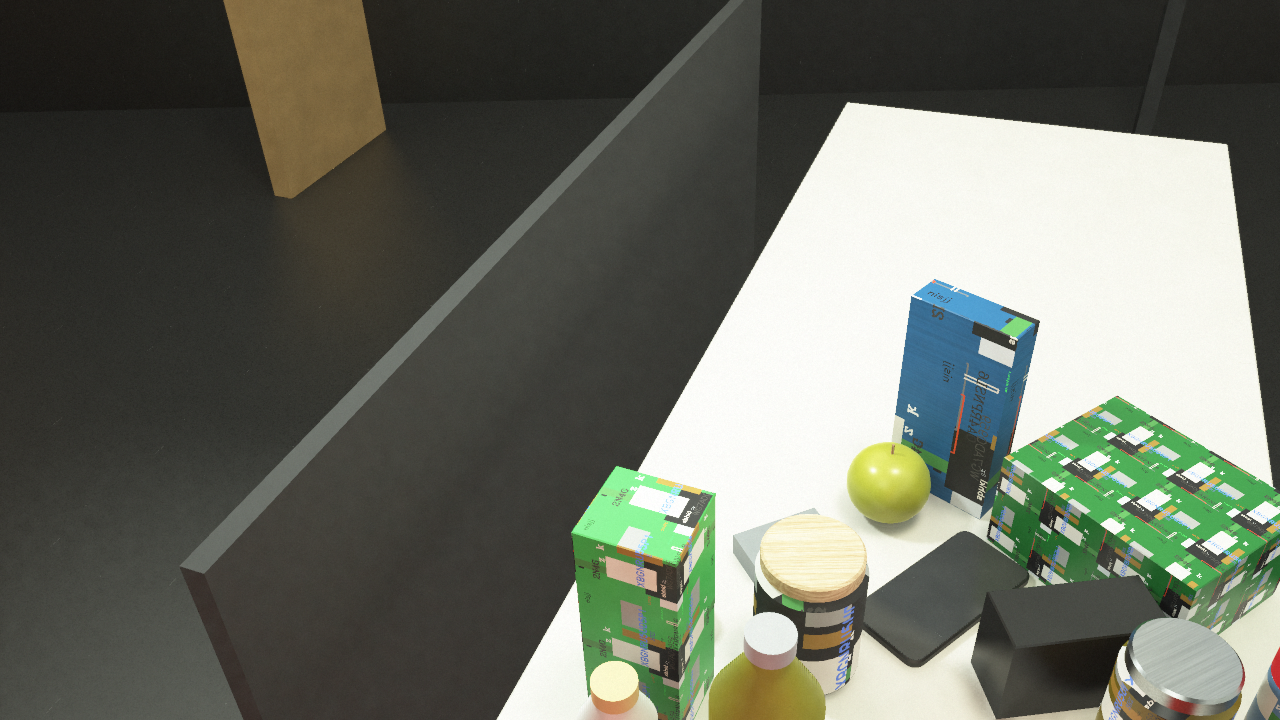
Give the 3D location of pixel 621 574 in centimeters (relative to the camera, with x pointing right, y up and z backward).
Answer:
(-1.2, -13.7, -67.8)

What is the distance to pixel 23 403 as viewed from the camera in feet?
8.148

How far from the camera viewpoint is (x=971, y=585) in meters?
0.867

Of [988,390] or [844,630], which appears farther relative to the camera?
[988,390]

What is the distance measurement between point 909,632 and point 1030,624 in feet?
0.369

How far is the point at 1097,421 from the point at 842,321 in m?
0.354

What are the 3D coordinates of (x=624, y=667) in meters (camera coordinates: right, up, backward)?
(-0.010, -0.192, -0.661)

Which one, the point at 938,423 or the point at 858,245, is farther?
the point at 858,245

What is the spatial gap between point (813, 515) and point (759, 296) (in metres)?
0.501

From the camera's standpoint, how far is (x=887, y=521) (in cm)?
91.7

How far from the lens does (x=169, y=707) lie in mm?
1780

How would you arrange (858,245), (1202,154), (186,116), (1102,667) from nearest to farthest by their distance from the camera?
1. (1102,667)
2. (858,245)
3. (1202,154)
4. (186,116)

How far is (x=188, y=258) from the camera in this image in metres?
3.012

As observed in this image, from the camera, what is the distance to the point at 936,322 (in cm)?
87.3

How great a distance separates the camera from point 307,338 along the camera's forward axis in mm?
2662

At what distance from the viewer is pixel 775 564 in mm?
745

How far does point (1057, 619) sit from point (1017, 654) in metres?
0.041
